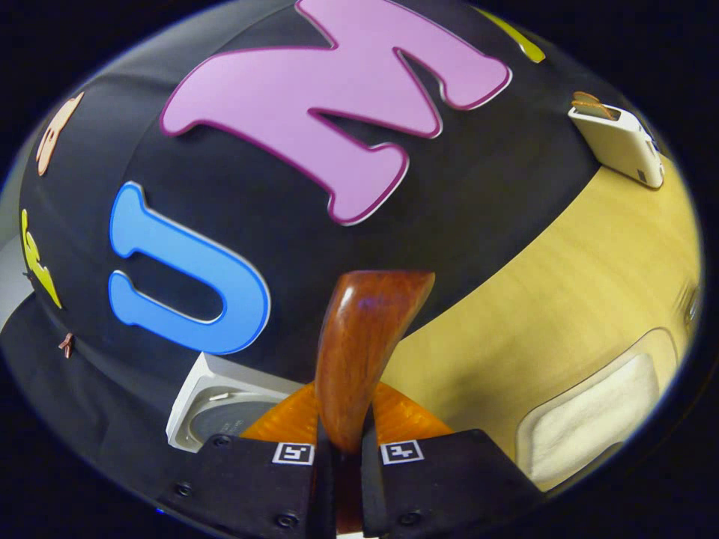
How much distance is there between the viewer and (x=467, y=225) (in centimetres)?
34.5

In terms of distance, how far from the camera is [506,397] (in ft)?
0.930

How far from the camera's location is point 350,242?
31.4cm

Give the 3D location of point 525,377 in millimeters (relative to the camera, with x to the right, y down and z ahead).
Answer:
(278, 194, 281)

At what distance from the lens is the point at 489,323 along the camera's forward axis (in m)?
0.419

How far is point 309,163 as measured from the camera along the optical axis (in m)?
0.228

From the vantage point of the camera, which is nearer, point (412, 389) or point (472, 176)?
point (472, 176)

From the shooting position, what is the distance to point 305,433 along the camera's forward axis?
7.1cm

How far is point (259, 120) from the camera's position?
18.2cm

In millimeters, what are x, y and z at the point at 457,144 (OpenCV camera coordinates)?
(128, -180, 246)

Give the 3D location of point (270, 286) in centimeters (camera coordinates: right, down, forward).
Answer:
(-12.7, 2.7, 32.5)

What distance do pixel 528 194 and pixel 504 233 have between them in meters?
0.098

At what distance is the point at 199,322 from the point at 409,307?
370 millimetres

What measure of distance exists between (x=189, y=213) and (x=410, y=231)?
0.296 metres

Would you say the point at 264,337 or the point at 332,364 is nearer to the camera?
the point at 332,364

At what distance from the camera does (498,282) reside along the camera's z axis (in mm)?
452

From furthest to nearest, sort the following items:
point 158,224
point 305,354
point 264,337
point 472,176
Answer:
1. point 305,354
2. point 264,337
3. point 472,176
4. point 158,224

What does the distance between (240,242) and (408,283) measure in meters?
0.262

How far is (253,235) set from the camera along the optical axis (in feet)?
0.901

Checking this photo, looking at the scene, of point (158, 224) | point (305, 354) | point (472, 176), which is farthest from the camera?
point (305, 354)

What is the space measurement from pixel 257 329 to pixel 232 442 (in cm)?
32.0

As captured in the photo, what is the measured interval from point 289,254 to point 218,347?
0.773ft

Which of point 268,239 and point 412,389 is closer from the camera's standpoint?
point 268,239
